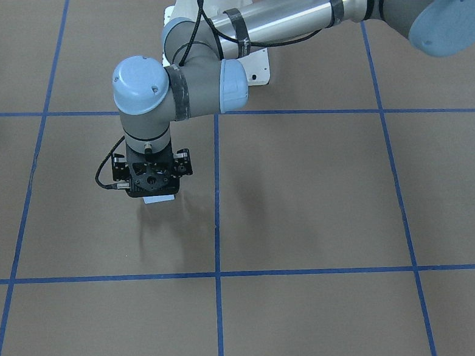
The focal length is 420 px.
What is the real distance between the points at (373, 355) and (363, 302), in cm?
10.0
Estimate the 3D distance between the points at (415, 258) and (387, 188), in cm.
16.6
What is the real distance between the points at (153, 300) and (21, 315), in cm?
24.3
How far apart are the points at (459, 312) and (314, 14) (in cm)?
61.9
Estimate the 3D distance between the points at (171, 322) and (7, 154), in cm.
52.7
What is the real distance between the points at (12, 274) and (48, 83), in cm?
47.6
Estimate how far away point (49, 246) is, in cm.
84.3
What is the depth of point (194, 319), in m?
0.798
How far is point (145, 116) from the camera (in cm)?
59.9
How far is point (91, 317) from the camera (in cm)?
78.7
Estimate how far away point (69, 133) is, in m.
0.958
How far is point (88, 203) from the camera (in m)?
0.884
